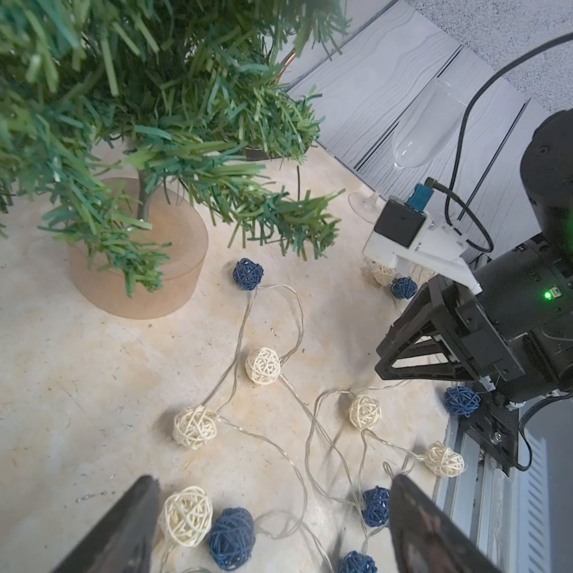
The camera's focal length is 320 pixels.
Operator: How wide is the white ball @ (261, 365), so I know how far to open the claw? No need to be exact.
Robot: 3 centimeters or so.
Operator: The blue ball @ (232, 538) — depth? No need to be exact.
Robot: Approximately 19 centimeters.
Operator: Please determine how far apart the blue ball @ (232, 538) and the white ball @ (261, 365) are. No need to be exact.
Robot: It's about 11 centimeters.
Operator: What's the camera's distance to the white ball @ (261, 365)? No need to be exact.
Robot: I'd estimate 26 centimeters.
